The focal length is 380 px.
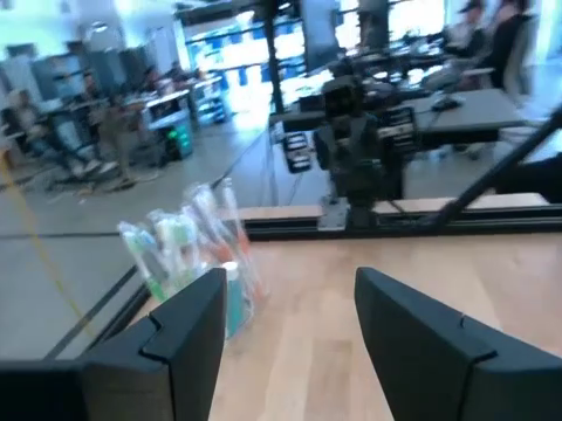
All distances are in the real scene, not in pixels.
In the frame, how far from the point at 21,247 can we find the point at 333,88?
138.84 inches

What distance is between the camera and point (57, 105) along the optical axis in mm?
4391

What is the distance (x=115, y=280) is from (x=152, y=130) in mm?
3017

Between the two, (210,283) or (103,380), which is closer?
(103,380)

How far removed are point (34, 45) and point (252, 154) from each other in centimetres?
335.8

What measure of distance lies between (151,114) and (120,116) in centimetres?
43.5

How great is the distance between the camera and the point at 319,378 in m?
0.455

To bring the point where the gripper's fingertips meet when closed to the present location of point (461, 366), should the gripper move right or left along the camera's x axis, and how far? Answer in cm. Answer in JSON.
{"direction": "right", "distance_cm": 2.7}

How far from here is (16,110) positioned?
4333 mm

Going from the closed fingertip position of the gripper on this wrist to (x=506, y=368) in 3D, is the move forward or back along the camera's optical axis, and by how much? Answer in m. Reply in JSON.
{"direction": "back", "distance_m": 0.053}

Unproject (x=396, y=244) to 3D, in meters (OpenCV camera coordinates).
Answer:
(0.212, 0.064, 0.719)

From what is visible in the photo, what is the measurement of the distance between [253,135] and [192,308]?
18.569 feet

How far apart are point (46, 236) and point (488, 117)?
349.3 centimetres

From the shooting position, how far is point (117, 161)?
4.736 m

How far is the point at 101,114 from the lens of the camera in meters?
4.603

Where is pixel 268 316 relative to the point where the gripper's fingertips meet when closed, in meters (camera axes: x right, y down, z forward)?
(-0.022, 0.141, 0.465)

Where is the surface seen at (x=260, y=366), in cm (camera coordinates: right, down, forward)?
(-2.7, 20.0, 48.2)

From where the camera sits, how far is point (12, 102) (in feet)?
14.158

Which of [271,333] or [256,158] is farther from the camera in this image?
[256,158]

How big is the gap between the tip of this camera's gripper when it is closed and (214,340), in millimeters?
30

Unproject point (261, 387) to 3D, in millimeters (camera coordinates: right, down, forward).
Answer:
(-24, 214, 453)

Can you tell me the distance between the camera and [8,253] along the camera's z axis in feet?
10.030

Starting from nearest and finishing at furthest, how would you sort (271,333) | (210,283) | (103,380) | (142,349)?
(103,380) < (142,349) < (210,283) < (271,333)

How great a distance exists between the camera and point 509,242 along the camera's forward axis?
26.77 inches

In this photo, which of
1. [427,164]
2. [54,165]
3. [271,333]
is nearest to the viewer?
[271,333]

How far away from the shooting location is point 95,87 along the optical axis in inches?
179.28

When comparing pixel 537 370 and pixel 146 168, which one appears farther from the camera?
pixel 146 168
